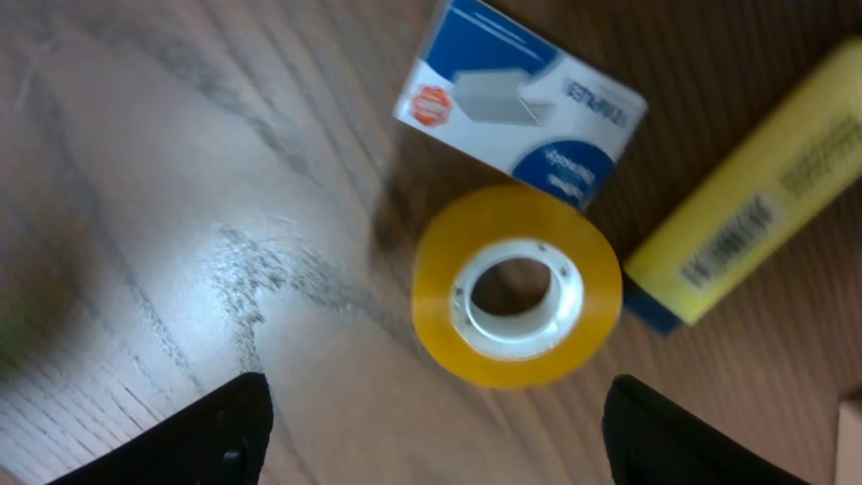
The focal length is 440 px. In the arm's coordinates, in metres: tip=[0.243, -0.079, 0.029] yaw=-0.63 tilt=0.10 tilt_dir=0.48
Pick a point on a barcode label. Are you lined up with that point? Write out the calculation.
Barcode label: at (744, 231)
Where the gripper would land: (427, 335)
Error right in the image ≈ 0.080 m
Error up in the image ≈ 0.029 m
Image right, in the arm's axes = (cos(yaw), sin(yaw)) = (cos(-0.63), sin(-0.63)) = (0.808, -0.589)
Image up, in the arm's axes = (-sin(yaw), cos(yaw)) = (0.589, 0.808)
Move = error right * image right + error up * image up = 0.080 * (0.808, -0.589) + 0.029 * (0.589, 0.808) = (0.082, -0.024) m
Goal = tip + move = (0.243, -0.079) + (0.082, -0.024) = (0.325, -0.103) m
Length of the move = sqrt(0.082^2 + (-0.024)^2) = 0.085 m
Lined up (within 0.02 m)? 0.085 >= 0.02, so no
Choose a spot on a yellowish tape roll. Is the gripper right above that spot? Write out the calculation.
Yellowish tape roll: at (516, 350)
Where the gripper would land: (427, 335)
Error right in the image ≈ 0.024 m
Error up in the image ≈ -0.005 m
Image right, in the arm's axes = (cos(yaw), sin(yaw)) = (cos(-0.63), sin(-0.63)) = (0.808, -0.589)
Image up, in the arm's axes = (-sin(yaw), cos(yaw)) = (0.589, 0.808)
Move = error right * image right + error up * image up = 0.024 * (0.808, -0.589) + (-0.005) * (0.589, 0.808) = (0.016, -0.018) m
Goal = tip + move = (0.243, -0.079) + (0.016, -0.018) = (0.259, -0.097) m
Length of the move = sqrt(0.016^2 + (-0.018)^2) = 0.024 m
Lined up (within 0.02 m)? 0.024 >= 0.02, so no
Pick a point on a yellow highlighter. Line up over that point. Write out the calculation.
Yellow highlighter: at (791, 167)
Where the gripper would land: (427, 335)
Error right in the image ≈ 0.089 m
Error up in the image ≈ 0.045 m
Image right, in the arm's axes = (cos(yaw), sin(yaw)) = (cos(-0.63), sin(-0.63)) = (0.808, -0.589)
Image up, in the arm's axes = (-sin(yaw), cos(yaw)) = (0.589, 0.808)
Move = error right * image right + error up * image up = 0.089 * (0.808, -0.589) + 0.045 * (0.589, 0.808) = (0.098, -0.016) m
Goal = tip + move = (0.243, -0.079) + (0.098, -0.016) = (0.341, -0.095) m
Length of the move = sqrt(0.098^2 + (-0.016)^2) = 0.099 m
Lined up before moving (within 0.02 m)? 0.099 >= 0.02, so no
